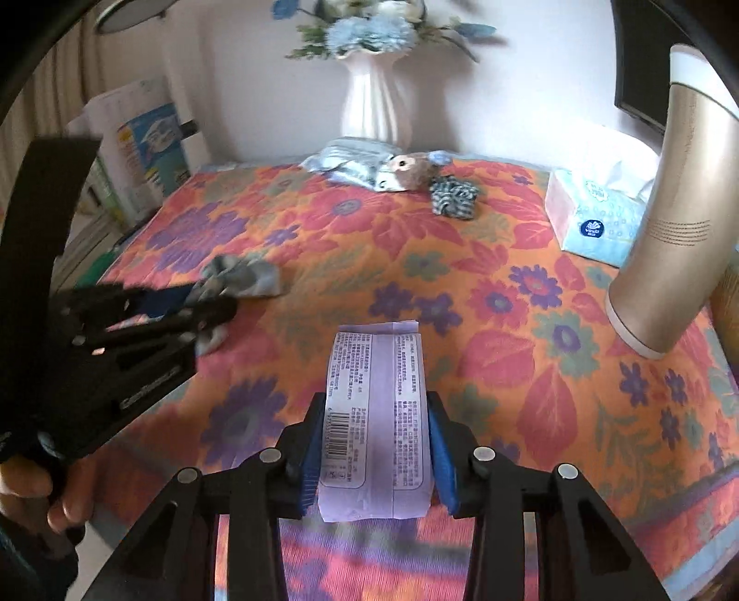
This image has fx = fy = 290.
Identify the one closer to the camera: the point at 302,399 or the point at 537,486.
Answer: the point at 537,486
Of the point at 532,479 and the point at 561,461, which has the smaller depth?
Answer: the point at 532,479
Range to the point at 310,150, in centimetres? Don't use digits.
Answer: forty-five centimetres
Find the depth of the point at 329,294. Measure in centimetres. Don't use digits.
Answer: eighteen centimetres
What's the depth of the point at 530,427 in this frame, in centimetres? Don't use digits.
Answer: eleven centimetres
